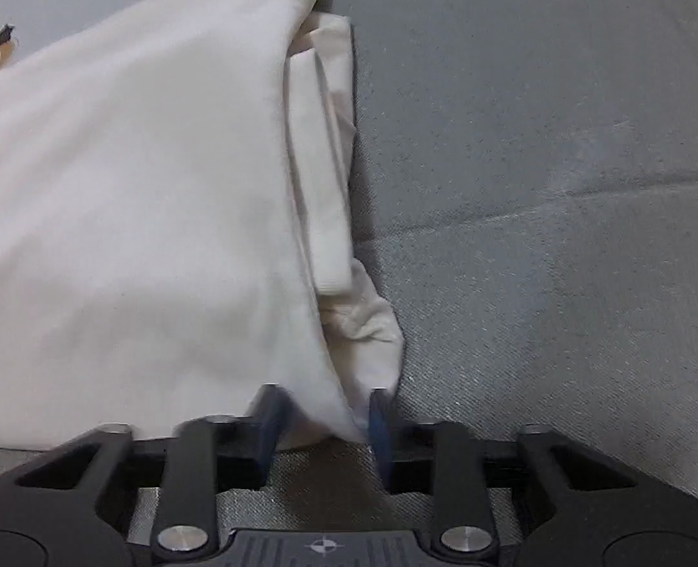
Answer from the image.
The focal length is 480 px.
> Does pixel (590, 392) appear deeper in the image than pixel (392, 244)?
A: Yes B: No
B
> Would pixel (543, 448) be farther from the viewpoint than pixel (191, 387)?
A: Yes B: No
B
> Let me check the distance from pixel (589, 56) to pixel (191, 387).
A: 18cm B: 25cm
B
